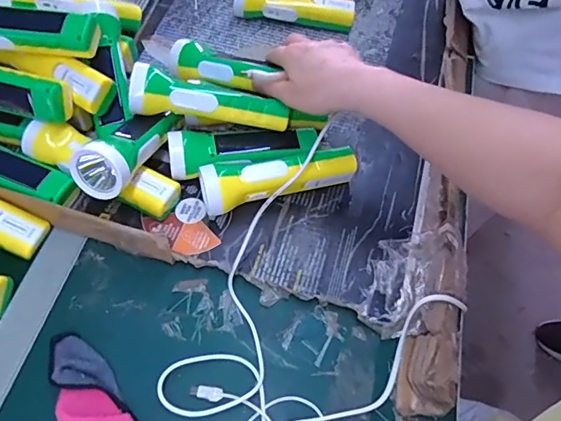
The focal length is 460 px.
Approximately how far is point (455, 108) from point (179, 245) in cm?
29.2

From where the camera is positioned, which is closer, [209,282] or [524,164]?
[524,164]

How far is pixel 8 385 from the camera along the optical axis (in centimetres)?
41.1

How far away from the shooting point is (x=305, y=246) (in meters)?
0.480

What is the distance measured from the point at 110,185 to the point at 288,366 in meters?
0.240

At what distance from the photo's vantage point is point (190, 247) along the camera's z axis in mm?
471

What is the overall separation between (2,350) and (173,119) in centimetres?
28.6

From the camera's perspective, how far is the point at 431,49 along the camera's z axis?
63.4 centimetres

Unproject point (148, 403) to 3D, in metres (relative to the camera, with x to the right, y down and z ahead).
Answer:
(-0.117, 0.171, 0.405)

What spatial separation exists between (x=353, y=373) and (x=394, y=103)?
0.255 m

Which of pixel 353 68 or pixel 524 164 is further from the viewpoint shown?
pixel 353 68

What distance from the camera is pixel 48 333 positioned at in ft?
1.417

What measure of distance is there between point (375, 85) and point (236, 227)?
0.656 ft

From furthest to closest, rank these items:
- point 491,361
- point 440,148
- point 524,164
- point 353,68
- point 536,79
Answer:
point 491,361, point 536,79, point 353,68, point 440,148, point 524,164

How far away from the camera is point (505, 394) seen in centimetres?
117.1

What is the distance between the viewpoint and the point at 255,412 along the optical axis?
404 millimetres

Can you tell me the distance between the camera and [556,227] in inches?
13.91

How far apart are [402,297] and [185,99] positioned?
29.9 cm

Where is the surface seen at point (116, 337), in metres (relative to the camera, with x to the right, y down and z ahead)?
(-0.156, 0.121, 0.433)

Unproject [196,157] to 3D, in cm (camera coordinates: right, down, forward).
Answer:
(-8.9, -5.6, 48.4)

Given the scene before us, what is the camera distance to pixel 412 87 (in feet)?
1.367

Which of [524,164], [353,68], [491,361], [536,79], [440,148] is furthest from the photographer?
[491,361]
